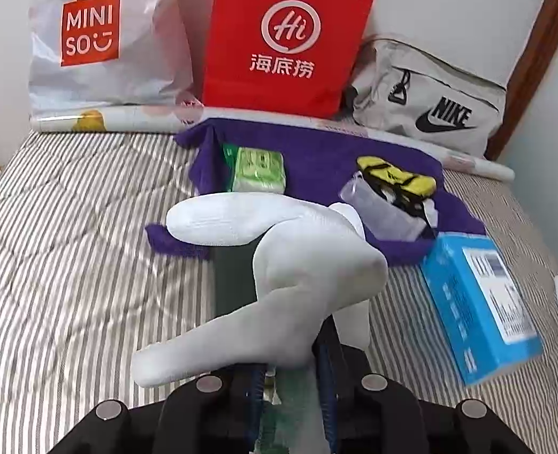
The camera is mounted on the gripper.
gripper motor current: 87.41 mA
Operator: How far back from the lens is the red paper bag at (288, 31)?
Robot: About 415mm
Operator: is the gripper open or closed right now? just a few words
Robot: at least partly open
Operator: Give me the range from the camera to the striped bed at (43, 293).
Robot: About 238mm
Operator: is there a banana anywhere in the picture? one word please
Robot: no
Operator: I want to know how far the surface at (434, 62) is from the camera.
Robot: About 479mm
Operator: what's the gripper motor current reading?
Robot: the gripper motor current is 87.41 mA.
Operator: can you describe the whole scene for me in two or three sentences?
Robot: a soft white stuffed-looking thing is right in front of the black gripper, over a striped surface. behind it there's a purple cloth with a small green packet and a yellow and black item on it, plus a blue box with a white label off to the right. along the back are a miniso bag, a red bag with white writing and a pale nike bag.
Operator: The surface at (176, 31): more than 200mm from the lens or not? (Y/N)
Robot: Y
